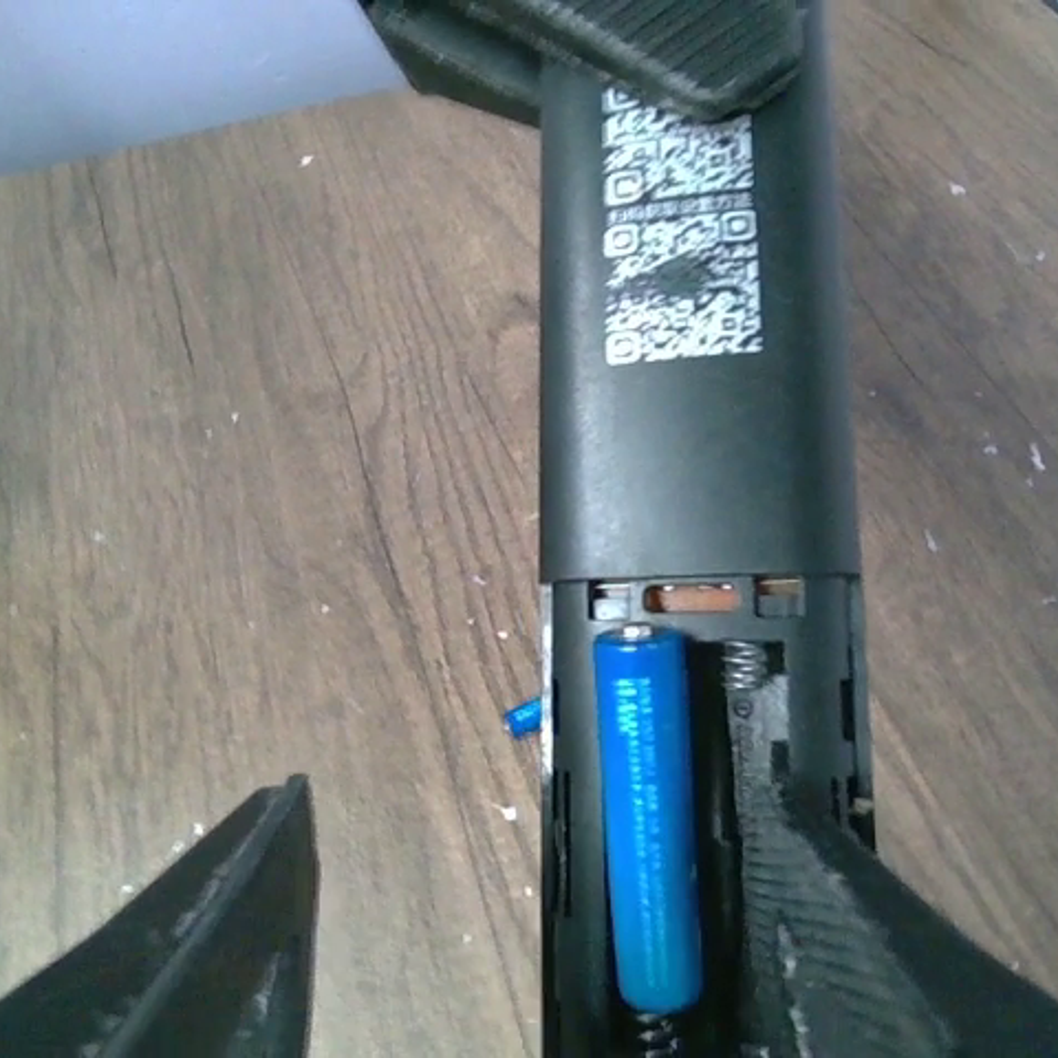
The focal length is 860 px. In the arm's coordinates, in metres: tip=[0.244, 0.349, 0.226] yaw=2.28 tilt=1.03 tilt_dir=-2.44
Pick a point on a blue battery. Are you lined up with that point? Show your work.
Blue battery: at (642, 688)
Spot straight below the gripper: (567, 850)
Error right in the picture ≈ 0.008 m
Error up in the picture ≈ 0.014 m
Picture right, in the arm's axes = (cos(yaw), sin(yaw)) = (cos(2.28), sin(2.28)) = (-0.651, 0.759)
Picture up, in the arm's axes = (-sin(yaw), cos(yaw)) = (-0.759, -0.651)
Move = error right · picture right + error up · picture up = 0.008 · (-0.651, 0.759) + 0.014 · (-0.759, -0.651) = (-0.016, -0.003) m
New position = tip + move = (0.244, 0.349) + (-0.016, -0.003) = (0.228, 0.346) m
Distance to move = √((-0.016)² + (-0.003)²) = 0.016 m
Lined up (within 0.02 m)? 0.016 < 0.02, so yes
